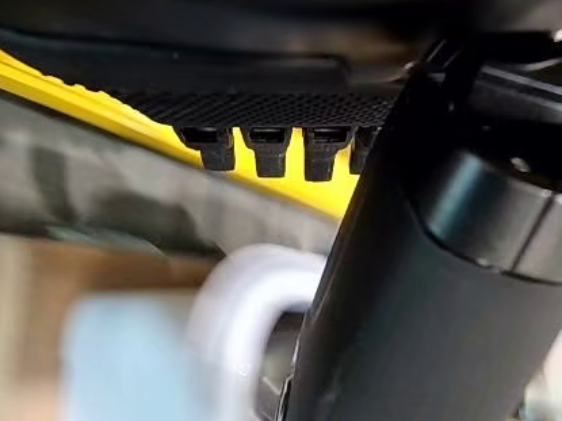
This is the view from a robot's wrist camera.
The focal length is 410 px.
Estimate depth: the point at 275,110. 8.5 cm
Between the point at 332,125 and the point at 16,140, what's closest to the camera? the point at 332,125
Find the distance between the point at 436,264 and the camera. 6.1 cm
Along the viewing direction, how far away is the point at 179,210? 74.3 cm
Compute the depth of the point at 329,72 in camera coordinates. 5.7 cm
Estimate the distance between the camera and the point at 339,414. 7.8 cm
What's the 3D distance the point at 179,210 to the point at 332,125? 67.8 cm
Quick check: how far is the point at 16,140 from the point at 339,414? 64.1 cm
